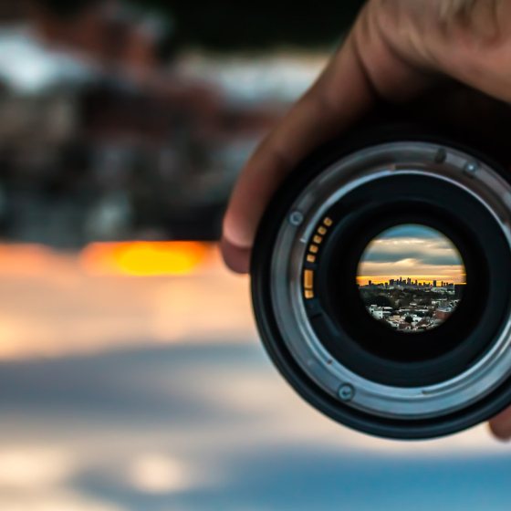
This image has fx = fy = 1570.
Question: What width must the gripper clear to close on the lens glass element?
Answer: 2.6cm

